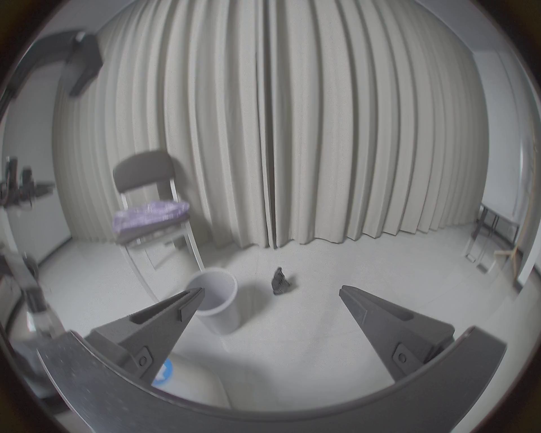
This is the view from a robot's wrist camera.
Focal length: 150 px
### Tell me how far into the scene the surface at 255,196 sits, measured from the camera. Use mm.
Around 958 mm.

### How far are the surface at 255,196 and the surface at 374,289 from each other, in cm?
Around 91 cm.

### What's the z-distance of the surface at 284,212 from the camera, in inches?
Around 40 in.

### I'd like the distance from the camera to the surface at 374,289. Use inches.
Around 26 in.

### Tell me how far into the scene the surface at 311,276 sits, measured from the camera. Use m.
Around 0.82 m.

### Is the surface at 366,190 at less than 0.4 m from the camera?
No.

